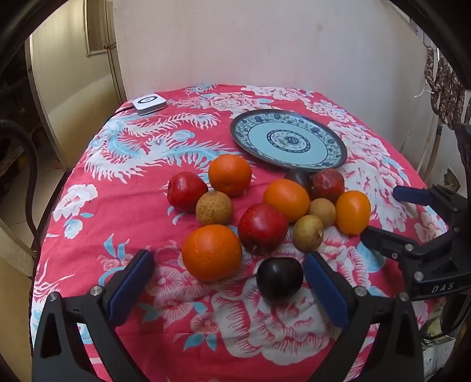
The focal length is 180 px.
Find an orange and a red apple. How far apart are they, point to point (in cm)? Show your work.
Orange: at (211, 251), depth ≈ 8.5 cm
Red apple: at (262, 230), depth ≈ 10.1 cm
Offset across the image ≈ 2.9 cm
Depth offset = 10.1 - 8.5 = 1.6 cm
Distance = √(offset across the image² + depth offset²) = √(2.9² + 1.6²) = 3.3 cm
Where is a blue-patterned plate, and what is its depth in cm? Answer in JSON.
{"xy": [288, 140], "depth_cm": 20.9}
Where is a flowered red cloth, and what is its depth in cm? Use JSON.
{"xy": [187, 329], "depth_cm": 8.3}
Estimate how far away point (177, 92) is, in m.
0.36
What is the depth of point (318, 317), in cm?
8.4
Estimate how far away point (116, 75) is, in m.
1.33
